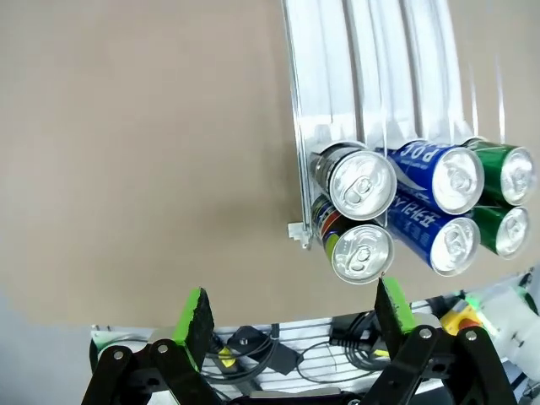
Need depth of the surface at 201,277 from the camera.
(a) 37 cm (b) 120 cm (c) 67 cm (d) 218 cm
a
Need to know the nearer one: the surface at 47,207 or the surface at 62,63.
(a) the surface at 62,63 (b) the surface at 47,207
a
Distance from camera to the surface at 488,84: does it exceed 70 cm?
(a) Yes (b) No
b
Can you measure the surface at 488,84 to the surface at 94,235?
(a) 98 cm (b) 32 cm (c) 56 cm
c
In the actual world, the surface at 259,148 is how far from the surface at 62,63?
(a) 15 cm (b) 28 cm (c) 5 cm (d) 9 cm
b
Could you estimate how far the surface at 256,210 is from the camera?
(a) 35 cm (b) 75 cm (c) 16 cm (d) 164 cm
a
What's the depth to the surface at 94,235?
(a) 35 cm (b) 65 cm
a
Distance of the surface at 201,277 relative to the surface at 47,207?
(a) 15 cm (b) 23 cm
b
